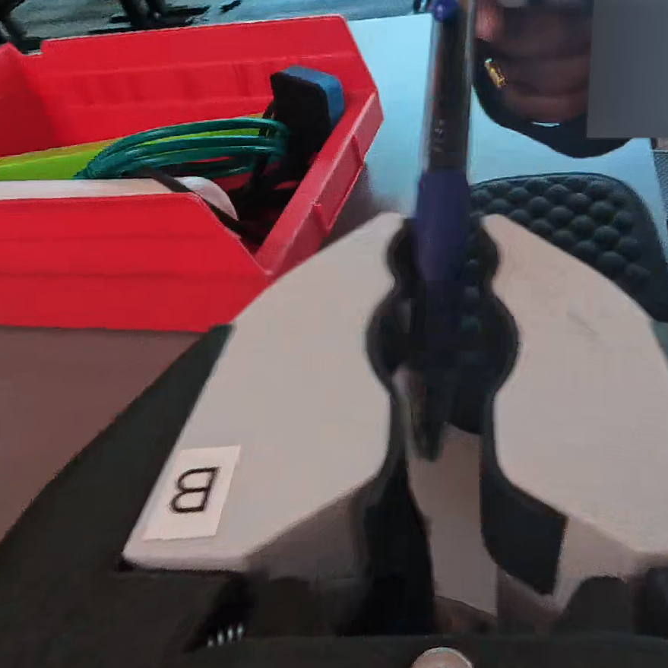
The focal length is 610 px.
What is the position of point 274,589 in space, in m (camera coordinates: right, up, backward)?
(-0.005, -0.024, -0.065)

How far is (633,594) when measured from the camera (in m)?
0.061

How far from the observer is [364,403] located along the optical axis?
8.3cm

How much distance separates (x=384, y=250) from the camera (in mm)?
111

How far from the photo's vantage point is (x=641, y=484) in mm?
67

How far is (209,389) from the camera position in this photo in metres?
0.089

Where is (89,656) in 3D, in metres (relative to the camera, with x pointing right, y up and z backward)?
(-0.021, -0.028, -0.064)

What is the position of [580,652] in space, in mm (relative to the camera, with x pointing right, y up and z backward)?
(21, -27, -52)

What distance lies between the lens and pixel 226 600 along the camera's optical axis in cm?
6.6

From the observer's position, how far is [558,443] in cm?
7.3

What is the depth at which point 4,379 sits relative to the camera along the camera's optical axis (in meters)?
0.384

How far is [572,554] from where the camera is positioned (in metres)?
0.066
